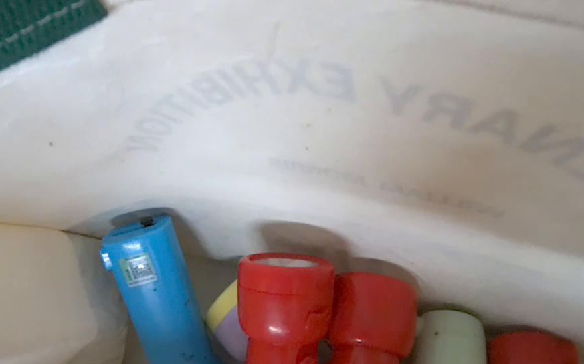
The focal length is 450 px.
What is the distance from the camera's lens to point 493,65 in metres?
0.096

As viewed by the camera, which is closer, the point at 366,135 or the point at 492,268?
the point at 366,135

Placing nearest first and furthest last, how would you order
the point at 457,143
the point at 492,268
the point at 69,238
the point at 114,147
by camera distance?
1. the point at 457,143
2. the point at 114,147
3. the point at 492,268
4. the point at 69,238

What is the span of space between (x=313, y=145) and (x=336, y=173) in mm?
16

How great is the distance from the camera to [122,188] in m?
0.198

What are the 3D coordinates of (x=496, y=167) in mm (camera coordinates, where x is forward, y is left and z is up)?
(124, -54, 3)

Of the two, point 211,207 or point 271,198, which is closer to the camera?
point 271,198

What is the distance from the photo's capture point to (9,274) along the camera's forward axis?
169mm

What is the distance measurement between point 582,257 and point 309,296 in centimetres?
10.0

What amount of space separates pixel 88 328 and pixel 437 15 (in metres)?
0.194

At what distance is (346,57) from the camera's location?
10.9 centimetres

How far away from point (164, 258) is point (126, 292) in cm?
2.6

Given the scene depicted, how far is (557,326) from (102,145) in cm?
20.9

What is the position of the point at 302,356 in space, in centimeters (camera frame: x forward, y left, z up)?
(19.6, -0.5, -7.4)

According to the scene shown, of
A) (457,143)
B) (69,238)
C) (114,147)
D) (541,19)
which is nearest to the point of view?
(541,19)

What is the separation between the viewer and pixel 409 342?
0.680 feet

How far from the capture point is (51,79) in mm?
118

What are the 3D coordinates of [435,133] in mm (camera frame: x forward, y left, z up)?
(122, -37, 11)

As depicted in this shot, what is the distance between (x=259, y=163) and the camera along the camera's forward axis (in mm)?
169

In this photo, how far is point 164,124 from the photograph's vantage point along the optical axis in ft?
0.502

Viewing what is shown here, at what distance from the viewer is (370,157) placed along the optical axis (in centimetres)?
14.3

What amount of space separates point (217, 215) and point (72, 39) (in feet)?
0.415
